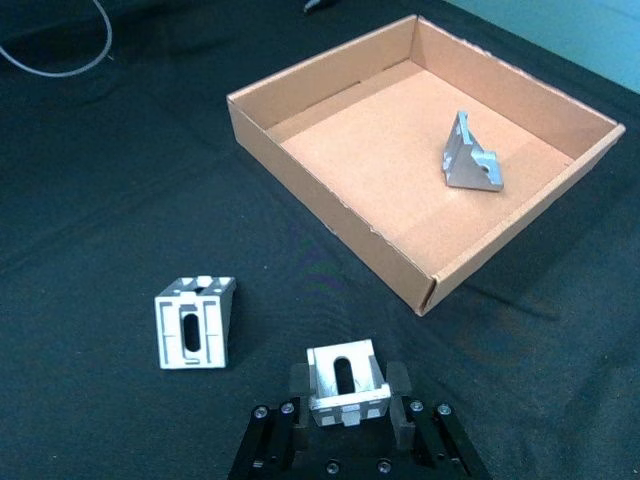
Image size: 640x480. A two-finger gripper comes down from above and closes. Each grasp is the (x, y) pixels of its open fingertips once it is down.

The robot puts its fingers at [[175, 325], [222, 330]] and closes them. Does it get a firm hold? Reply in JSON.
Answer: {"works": false, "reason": "too_narrow"}

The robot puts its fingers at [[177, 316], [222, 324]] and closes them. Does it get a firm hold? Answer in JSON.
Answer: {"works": false, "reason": "too_narrow"}

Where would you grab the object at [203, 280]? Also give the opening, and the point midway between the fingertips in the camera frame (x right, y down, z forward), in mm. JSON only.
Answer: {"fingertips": [[150, 317], [250, 316]], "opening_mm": 56, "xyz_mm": [-67, 43, 220]}

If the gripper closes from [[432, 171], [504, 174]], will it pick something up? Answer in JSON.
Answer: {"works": false, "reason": "slips"}

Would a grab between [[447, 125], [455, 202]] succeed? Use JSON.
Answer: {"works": true}

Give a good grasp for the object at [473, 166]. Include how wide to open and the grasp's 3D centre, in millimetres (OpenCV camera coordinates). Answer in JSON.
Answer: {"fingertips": [[431, 157], [502, 163]], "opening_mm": 51, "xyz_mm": [107, -58, 285]}

